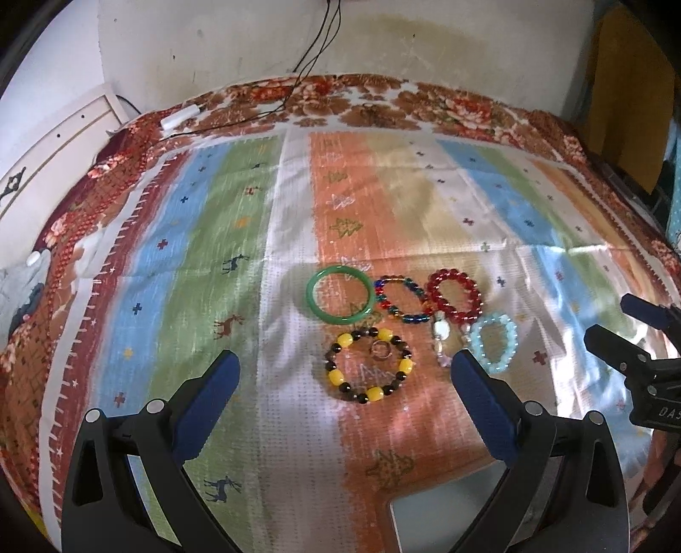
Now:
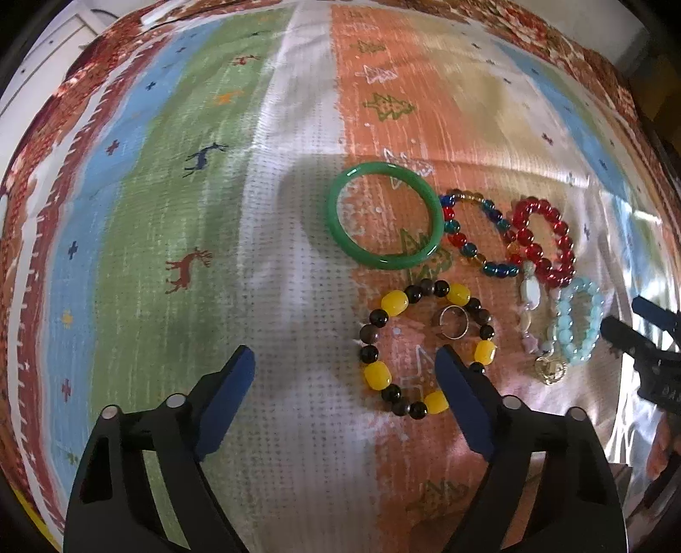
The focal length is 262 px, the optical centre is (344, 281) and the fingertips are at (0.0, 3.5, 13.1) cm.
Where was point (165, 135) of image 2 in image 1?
[205, 244]
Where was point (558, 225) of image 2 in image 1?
[467, 283]
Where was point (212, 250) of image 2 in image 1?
[244, 316]
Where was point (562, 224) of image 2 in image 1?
[471, 282]
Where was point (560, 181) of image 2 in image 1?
[474, 251]
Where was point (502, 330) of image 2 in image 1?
[421, 354]
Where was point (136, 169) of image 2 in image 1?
[185, 264]
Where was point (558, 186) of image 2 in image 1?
[471, 256]
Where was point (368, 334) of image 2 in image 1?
[330, 356]
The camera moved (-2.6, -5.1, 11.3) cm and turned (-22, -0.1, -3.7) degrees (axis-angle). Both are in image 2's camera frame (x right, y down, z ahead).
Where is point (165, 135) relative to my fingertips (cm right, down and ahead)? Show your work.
Match in image 1: (205, 244)
Lens distortion: too large to triangulate
Depth by eye ≈ 16.1 cm
Right of the camera ≈ -15.6 cm
Down from the camera ≈ -12.7 cm
From the fingertips = (right, down, depth) - fingertips = (-15.6, -12.7, 16.1) - (0.0, 3.5, 13.1) = (-15.6, -16.2, 3.0) cm
Between the fingers? no
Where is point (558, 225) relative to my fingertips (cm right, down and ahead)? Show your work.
Match in image 1: (467, 283)
Lens distortion: too large to triangulate
Depth by eye ≈ 16.0 cm
Right of the camera ≈ 17.7 cm
Down from the camera ≈ -4.6 cm
From the fingertips = (right, down, depth) - fingertips = (17.7, -4.6, 16.0) - (0.0, 3.5, 13.1) = (17.7, -8.1, 2.9) cm
Between the fingers? no
